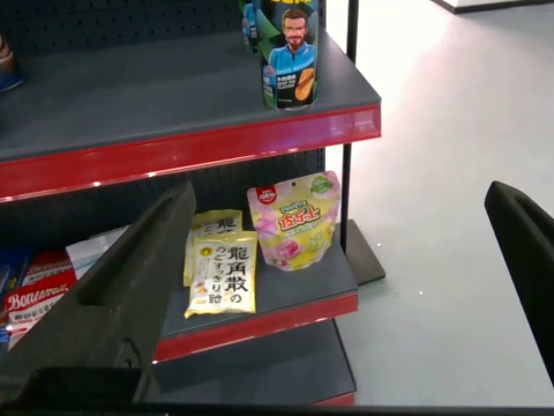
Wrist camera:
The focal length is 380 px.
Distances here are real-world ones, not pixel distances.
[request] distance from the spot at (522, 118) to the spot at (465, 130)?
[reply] 37.7 cm
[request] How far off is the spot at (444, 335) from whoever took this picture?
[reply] 123.1 cm
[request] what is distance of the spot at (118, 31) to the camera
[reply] 63.4 cm
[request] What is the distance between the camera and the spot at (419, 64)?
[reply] 249.2 cm
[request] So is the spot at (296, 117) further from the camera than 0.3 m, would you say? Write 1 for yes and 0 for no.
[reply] 1
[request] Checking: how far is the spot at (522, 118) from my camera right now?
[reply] 205.0 cm
